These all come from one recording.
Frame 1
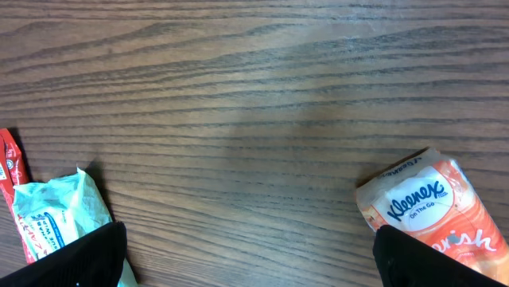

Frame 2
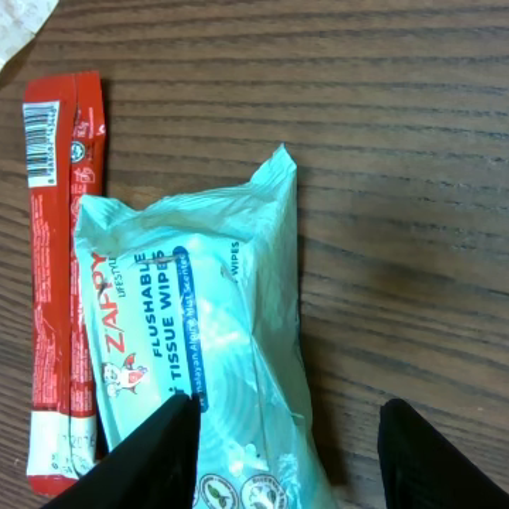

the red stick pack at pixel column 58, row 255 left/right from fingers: left by 8.5 cm
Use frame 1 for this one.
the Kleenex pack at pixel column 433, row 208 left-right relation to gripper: right
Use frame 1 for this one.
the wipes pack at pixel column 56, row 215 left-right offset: left by 14.4 cm
